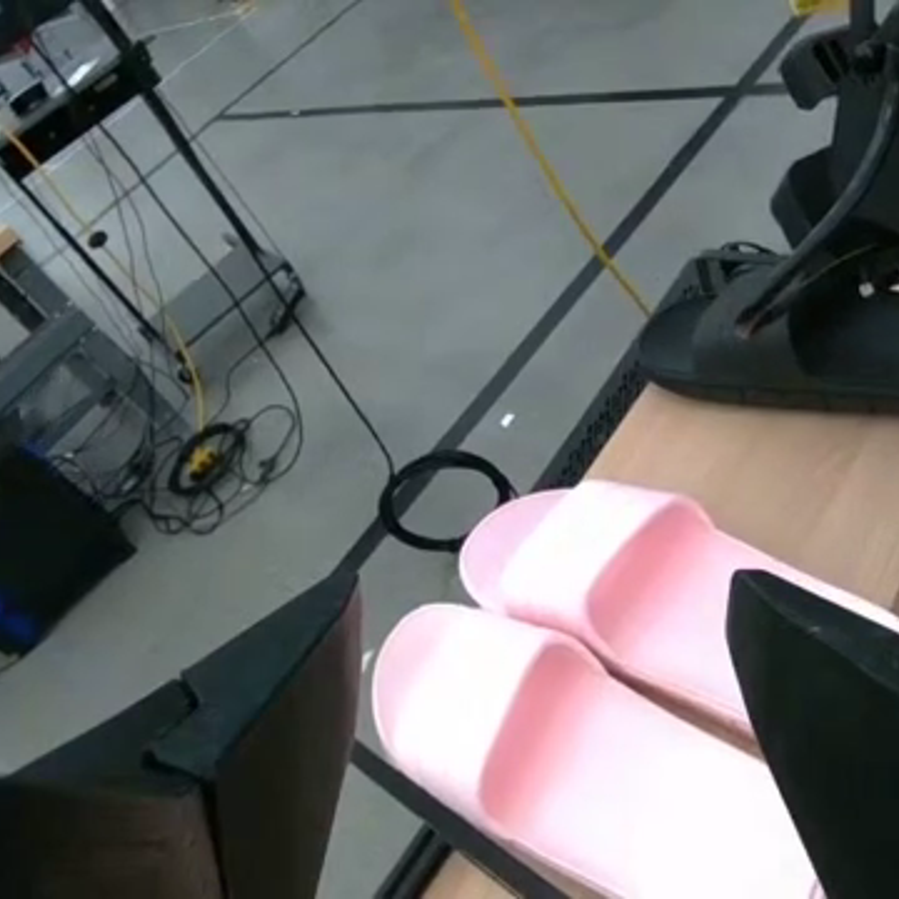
**Question:** Looking at the image, how far left or right of the fingertips is the black slide at pixel [885, 353] in inches? Roughly is fine.
**Answer:** It's 9 inches to the right.

**Question:** Distance the end effector must still advance to come level with the black slide at pixel [885, 353] in inches? Roughly is fine.
**Answer:** The black slide at pixel [885, 353] is 14 inches ahead.

**Question:** Where along the depth axis is the pink slide at pixel [600, 560], counting from the camera in inches? Roughly is fine.
**Answer:** The pink slide at pixel [600, 560] sits about 16 inches away.

**Question:** is the pink slide at pixel [600, 560] more right than the gripper fingers
Yes or no?
**Answer:** yes

